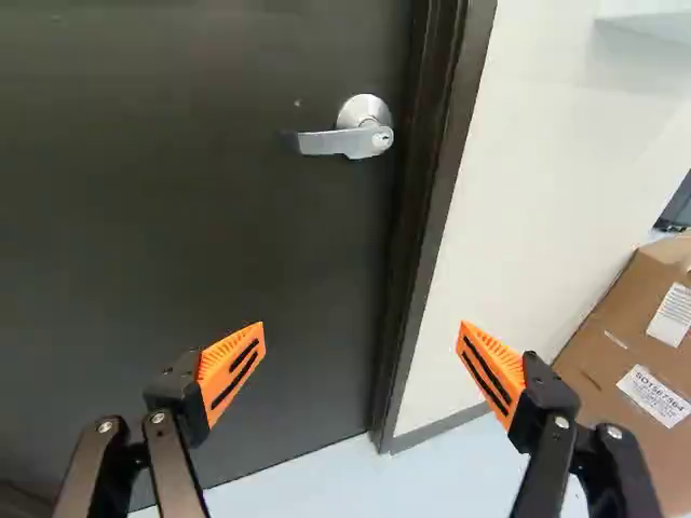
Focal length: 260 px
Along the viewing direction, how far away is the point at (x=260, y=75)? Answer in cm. 29.5 cm
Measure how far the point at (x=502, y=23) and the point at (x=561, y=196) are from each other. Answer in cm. 30.5 cm
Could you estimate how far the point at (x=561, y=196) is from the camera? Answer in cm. 44.8 cm
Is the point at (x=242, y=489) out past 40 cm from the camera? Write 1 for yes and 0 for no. 1
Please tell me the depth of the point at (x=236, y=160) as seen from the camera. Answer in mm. 329 mm
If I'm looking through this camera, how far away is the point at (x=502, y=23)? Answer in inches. 10.8 in
